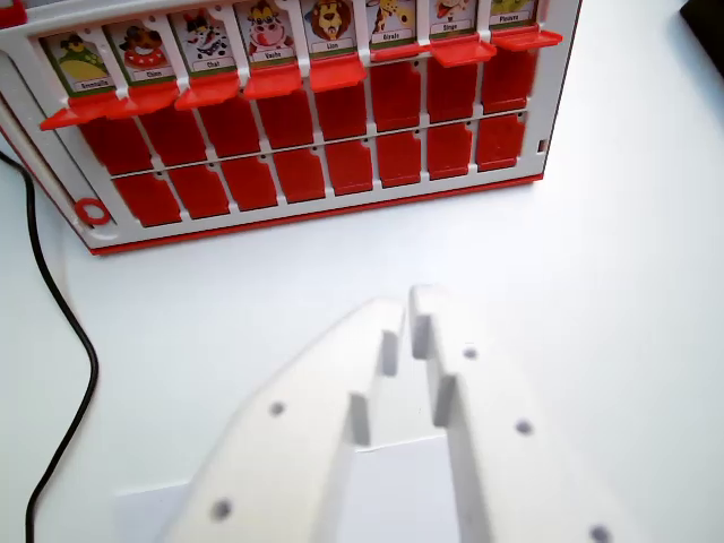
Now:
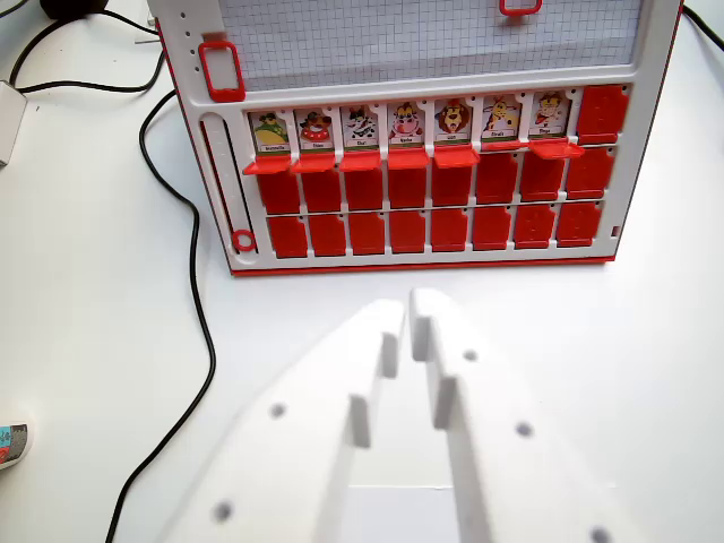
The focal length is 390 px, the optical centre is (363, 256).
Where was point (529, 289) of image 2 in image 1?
[451, 223]
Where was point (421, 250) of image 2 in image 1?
[322, 195]
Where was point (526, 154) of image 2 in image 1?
[429, 61]
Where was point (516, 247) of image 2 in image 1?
[432, 177]
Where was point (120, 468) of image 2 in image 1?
[19, 486]
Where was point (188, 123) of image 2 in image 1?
out of view
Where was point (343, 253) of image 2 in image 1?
[227, 211]
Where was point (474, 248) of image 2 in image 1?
[384, 185]
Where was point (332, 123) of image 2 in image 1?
[162, 41]
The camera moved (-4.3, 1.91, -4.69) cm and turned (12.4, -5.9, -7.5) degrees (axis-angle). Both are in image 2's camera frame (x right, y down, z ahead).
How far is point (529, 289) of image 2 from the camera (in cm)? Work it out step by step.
Match in image 1: (451, 223)
Lens distortion: small
With the camera's turn undone = (451, 223) rotated by (-12.4, 5.9, 7.5) degrees = (493, 323)
Parallax in x = 493 − 529 = -36 px
Pixels from centre = 493 − 363 = 130 px
Depth = (focal length × move right − pixels from centre × move ahead) ÷ parallax = (390 × (-4.3) − 130 × (-4.69)) ÷ (-36) = (-1677 − (-609.7)) ÷ (-36) = -1067.3 ÷ (-36) = 29.6 cm
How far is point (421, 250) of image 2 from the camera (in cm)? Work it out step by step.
Match in image 1: (322, 195)
Lens distortion: small
With the camera's turn undone = (322, 195) rotated by (-12.4, 5.9, 7.5) degrees = (365, 278)
Parallax in x = 365 − 421 = -56 px
Pixels from centre = 365 − 363 = 2 px
Depth = (focal length × move right − pixels from centre × move ahead) ÷ parallax = (390 × (-4.3) − 2 × (-4.69)) ÷ (-56) = (-1677 − (-9.38)) ÷ (-56) = -1667.62 ÷ (-56) = 29.8 cm
